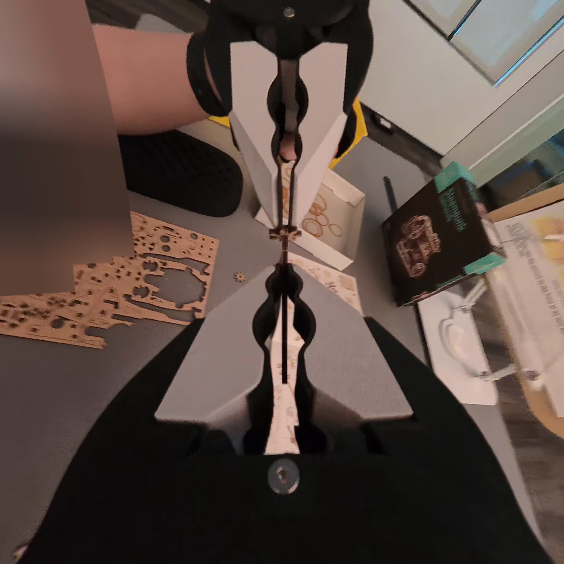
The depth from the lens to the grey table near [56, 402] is 0.22 meters.
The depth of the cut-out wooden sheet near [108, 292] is 0.28 meters.
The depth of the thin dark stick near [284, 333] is 0.15 meters.
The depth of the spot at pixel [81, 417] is 0.23 meters.
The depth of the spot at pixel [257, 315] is 0.10 meters.
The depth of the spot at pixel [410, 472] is 0.05 meters.
